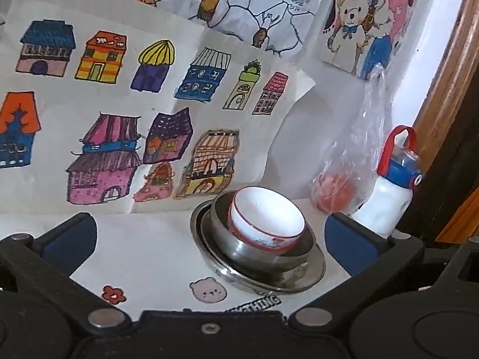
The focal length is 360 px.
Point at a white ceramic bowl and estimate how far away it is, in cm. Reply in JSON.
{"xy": [263, 217], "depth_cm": 38.5}
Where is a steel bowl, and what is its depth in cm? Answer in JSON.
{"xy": [239, 252], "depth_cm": 35.0}
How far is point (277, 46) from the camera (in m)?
0.424
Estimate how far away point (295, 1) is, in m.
0.403
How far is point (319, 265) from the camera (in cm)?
38.9
